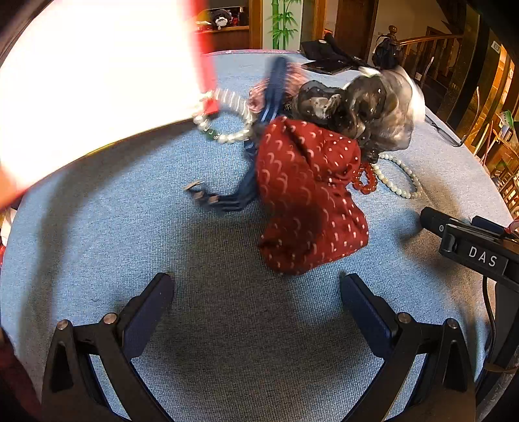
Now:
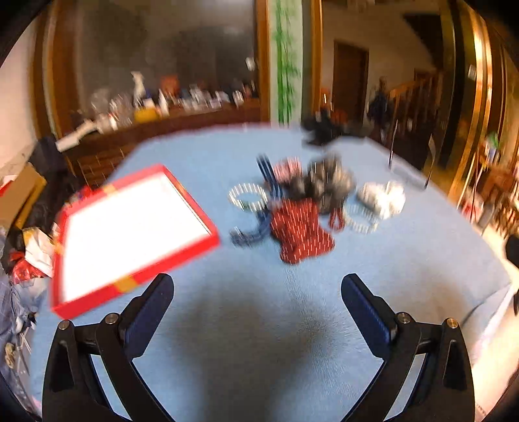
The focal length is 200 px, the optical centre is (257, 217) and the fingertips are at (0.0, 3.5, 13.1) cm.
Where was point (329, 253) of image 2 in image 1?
[355, 253]
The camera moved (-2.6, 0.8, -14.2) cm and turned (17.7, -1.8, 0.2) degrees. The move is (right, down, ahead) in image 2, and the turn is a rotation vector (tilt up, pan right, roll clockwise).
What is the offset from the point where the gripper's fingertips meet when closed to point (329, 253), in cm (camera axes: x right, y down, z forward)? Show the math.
Same point in image 1: (355, 253)
Lens distortion: large, but it mostly cancels out here
Corrected for the turn = (355, 253) rotated by (-17.7, 1.8, -0.2) degrees = (375, 324)
Shift in y = 324 - 253 = 71 px
Pixels from centre = 324 - 217 = 107 px
Depth = (focal length × move down - pixels from centre × move ahead) / shift = (200 × 0.8 - 107 × (-14.2)) / 71 = (160 - (-1519.4)) / 71 = 1679.4 / 71 = 23.7 cm
Right of the camera ≈ 9.0 cm
Down from the camera ≈ 4.5 cm
Offset = (right, down, depth) - fingertips = (9.0, 4.5, 23.7) - (0.0, 3.5, 13.1) = (9.0, 1.0, 10.6) cm
Would the fingertips close on that exact spot? no
